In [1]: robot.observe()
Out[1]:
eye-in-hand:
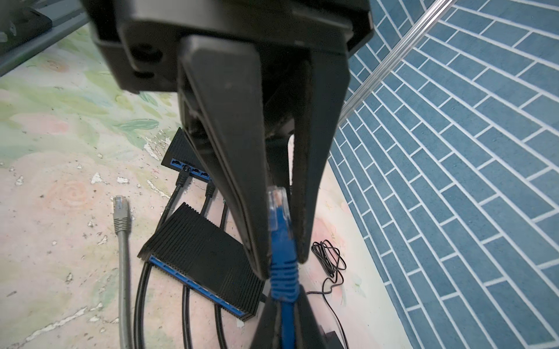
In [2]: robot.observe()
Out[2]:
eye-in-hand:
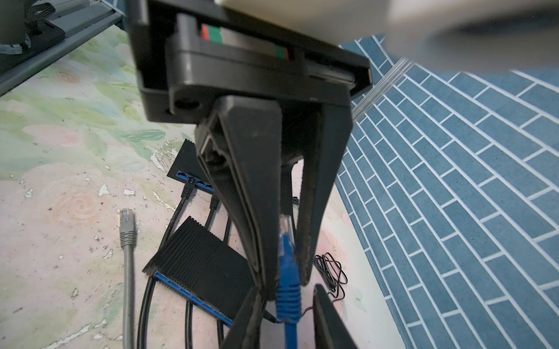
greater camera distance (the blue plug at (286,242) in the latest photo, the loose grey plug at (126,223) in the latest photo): the loose grey plug
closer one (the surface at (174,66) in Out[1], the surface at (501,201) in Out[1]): the surface at (174,66) in Out[1]
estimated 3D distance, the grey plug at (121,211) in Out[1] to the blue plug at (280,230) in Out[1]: 23.3 centimetres
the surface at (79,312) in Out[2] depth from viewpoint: 17.2 centimetres
